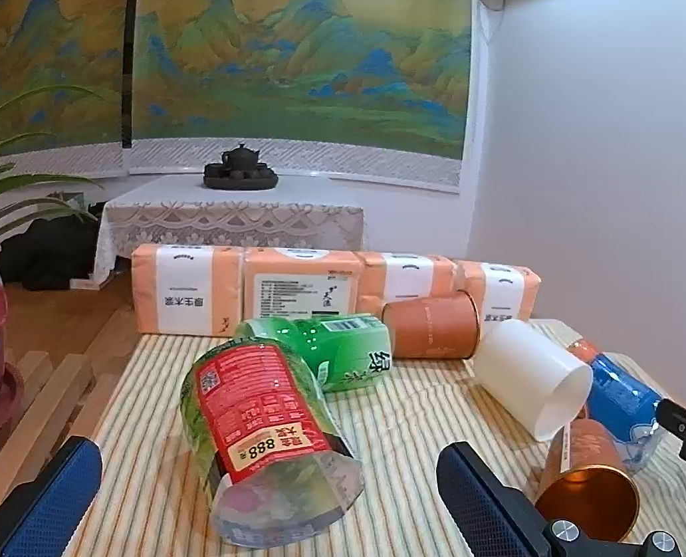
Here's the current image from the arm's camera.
The direct distance between the red-labelled bottle at [268, 432] and the green bottle at [325, 348] works out to 137 mm.
Between the green bottle at [325, 348] and the red-labelled bottle at [268, 432], the lens is nearest to the red-labelled bottle.
Comparing the white paper cup at [531, 379] with the point at [518, 270], the object at greater depth is the point at [518, 270].
Between the point at [268, 470] and the point at [46, 95], the nearer to the camera turns out to be the point at [268, 470].
Of the point at [249, 401] and the point at [52, 14], the one in front from the camera's view is the point at [249, 401].
